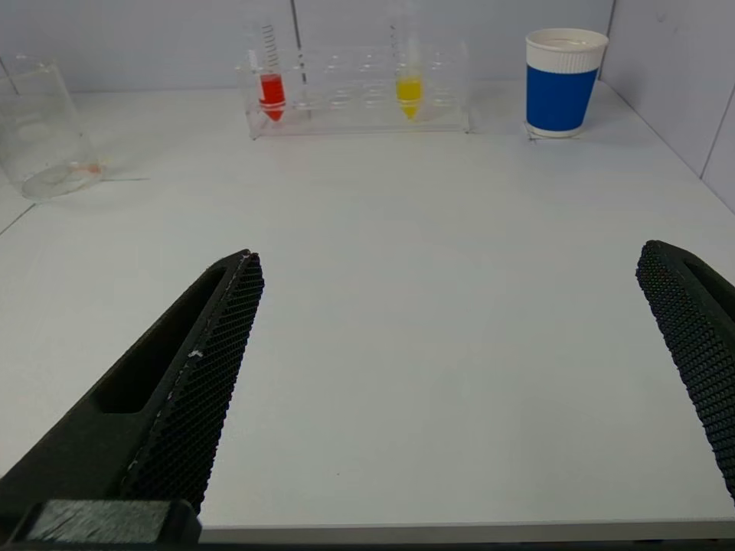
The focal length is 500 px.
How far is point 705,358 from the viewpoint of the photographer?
0.291 feet

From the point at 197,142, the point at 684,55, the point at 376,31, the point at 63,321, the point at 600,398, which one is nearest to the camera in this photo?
the point at 600,398

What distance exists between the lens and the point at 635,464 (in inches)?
8.60

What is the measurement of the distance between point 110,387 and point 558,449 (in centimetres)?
20.6

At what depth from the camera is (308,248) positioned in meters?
0.38

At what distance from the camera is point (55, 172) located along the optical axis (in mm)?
471

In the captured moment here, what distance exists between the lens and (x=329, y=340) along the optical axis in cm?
30.1

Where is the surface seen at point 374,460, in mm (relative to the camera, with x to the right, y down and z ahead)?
(4, 88, 235)

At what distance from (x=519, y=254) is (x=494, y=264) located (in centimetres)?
2.2

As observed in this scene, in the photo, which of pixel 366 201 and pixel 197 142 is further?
pixel 197 142

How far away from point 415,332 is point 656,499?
0.15 metres

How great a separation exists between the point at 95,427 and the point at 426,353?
0.734 ft

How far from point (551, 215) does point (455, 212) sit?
77 millimetres

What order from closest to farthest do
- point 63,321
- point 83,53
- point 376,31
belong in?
1. point 63,321
2. point 376,31
3. point 83,53

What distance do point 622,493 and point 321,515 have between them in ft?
0.43

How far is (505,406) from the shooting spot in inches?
9.89

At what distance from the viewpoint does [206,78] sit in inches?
27.49

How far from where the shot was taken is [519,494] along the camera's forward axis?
214mm

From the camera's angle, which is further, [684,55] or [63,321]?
[684,55]

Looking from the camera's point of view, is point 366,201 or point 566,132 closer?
point 366,201

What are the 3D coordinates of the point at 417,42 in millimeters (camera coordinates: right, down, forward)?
(65, -297, 633)

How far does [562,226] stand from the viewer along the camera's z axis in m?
0.38

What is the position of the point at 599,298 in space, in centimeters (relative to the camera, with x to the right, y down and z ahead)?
(15.0, 1.5, 30.9)
